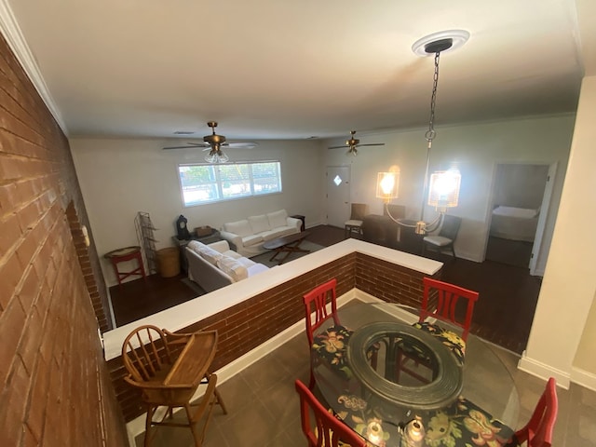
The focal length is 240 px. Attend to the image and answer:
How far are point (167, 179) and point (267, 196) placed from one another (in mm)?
2449

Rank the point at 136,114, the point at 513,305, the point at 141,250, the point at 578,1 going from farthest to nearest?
1. the point at 141,250
2. the point at 513,305
3. the point at 136,114
4. the point at 578,1

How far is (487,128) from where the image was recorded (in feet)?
13.5

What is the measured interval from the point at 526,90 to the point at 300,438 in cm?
334

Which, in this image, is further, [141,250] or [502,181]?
[502,181]

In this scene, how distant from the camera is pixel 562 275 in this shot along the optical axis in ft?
6.27

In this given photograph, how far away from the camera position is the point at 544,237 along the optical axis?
3.77m

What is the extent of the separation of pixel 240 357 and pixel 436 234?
439 centimetres

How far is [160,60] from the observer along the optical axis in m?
1.24

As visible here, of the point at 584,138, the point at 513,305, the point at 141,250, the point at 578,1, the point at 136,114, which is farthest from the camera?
the point at 141,250

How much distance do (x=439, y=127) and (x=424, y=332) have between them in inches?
166

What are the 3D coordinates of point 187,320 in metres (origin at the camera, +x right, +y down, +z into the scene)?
(-0.87, 0.76, 1.88)

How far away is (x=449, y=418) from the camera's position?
129 centimetres

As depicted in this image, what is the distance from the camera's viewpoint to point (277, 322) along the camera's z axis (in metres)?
2.51

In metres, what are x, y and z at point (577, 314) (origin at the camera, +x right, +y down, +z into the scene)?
(2.23, 0.72, 1.91)

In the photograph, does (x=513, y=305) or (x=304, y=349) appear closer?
(x=304, y=349)

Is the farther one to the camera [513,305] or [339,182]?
[339,182]

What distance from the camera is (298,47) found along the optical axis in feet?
3.84

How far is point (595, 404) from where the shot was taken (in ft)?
6.16

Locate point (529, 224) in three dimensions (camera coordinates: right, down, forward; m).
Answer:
(5.32, 0.03, 5.51)

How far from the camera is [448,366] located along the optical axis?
153 cm

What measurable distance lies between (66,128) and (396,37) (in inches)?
149

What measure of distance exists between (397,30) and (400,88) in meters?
0.97
